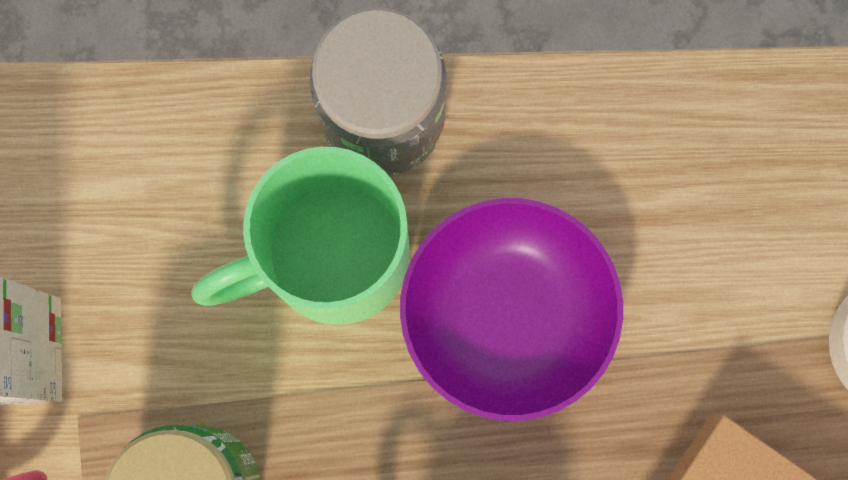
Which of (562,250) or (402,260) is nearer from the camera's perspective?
(402,260)

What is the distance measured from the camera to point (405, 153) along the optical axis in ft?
2.386

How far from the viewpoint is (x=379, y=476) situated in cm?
75.9

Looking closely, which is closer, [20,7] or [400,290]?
[400,290]

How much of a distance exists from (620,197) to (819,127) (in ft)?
0.385

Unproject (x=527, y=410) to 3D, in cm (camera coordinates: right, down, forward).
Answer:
(5.4, 8.8, 73.5)

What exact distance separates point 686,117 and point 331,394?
0.247 meters

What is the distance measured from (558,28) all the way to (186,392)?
948 mm

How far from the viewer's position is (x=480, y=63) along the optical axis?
79.0 cm

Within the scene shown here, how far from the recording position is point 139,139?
2.576ft

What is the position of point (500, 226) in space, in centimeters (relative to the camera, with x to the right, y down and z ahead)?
(4.1, -0.7, 76.1)

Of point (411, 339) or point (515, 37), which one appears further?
point (515, 37)

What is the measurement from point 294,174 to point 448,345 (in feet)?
0.420

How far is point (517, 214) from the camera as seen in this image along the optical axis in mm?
754

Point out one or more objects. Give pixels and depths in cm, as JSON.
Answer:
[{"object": "jar", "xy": [380, 88], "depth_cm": 68.1}, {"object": "mug", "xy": [319, 239], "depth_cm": 77.3}]

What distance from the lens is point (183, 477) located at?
2.185 feet

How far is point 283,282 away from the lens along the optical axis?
77.0 cm

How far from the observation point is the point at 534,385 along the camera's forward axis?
0.754 m
